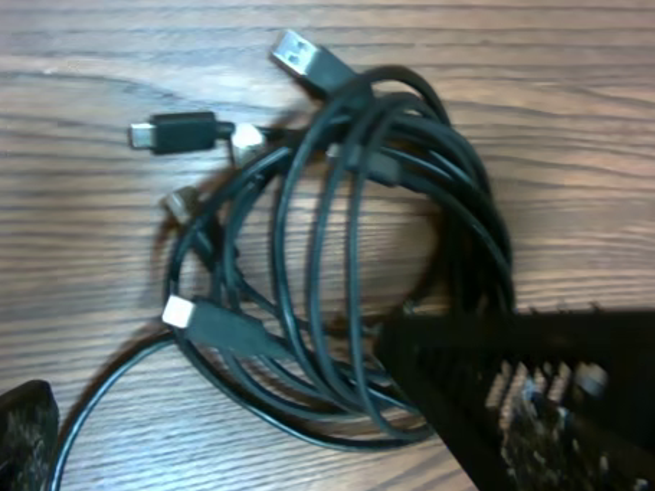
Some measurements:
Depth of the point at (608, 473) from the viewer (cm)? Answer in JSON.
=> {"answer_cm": 7.1}
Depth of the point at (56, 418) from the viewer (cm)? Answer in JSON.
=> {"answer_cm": 9.3}
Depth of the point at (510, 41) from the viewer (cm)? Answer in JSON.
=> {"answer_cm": 20.8}
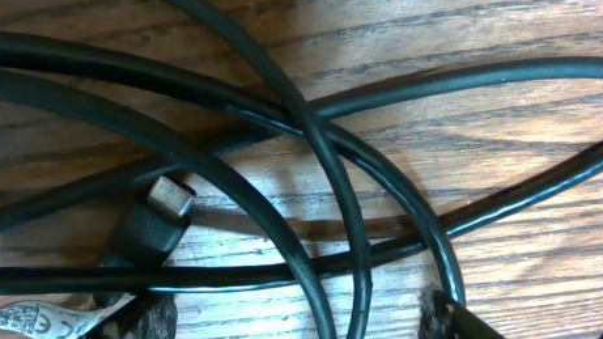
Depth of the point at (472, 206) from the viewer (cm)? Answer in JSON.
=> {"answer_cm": 9.9}
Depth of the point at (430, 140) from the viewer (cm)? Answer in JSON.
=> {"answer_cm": 9.0}
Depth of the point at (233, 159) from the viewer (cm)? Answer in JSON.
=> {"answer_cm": 8.6}
